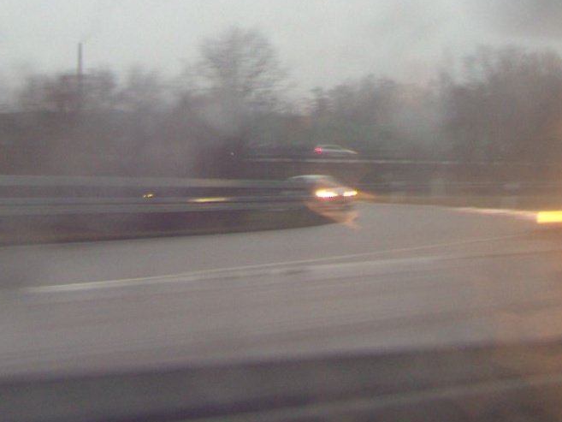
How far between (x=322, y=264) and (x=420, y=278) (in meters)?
1.60

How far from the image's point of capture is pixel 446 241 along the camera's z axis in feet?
46.2

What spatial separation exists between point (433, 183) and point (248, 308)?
38.4m

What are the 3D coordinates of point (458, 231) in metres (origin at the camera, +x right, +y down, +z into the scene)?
(3.19, 0.34, 16.29)

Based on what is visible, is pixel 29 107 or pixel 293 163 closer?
pixel 293 163

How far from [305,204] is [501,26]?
21.9 meters

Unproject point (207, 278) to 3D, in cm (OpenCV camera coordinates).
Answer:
(-84, 73, 950)

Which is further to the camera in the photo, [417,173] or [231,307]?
[417,173]

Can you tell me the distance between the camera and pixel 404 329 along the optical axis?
24.6 ft

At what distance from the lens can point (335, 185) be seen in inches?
1586

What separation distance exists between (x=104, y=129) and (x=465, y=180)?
122 ft

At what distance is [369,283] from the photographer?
978 cm

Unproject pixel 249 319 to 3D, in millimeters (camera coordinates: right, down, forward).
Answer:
(-298, 902, 7436)

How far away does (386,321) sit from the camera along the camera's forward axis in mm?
7760

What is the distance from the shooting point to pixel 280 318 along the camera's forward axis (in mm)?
7517

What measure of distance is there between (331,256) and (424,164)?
4601cm

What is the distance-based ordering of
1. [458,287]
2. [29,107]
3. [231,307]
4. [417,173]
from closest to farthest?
[231,307] → [458,287] → [29,107] → [417,173]

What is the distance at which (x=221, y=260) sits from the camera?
10.8 metres

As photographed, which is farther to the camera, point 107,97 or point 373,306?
point 107,97

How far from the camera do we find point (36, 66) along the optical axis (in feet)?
110

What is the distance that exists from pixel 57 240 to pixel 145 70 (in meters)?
10.6

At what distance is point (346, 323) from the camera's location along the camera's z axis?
7.51 m

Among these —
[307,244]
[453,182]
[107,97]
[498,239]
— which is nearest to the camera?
[307,244]
